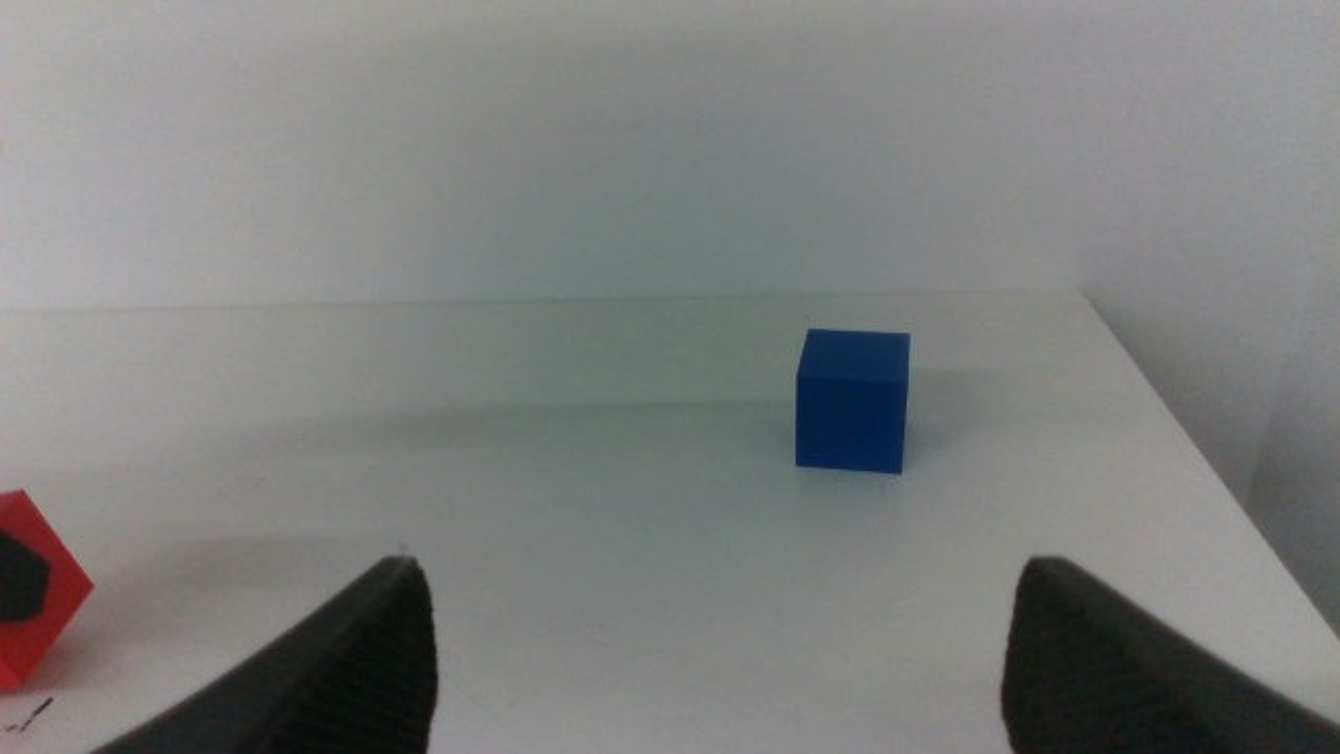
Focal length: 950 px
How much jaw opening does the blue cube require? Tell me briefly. About 1.9 inches across.
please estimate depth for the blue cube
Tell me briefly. Looks like 17.3 inches.
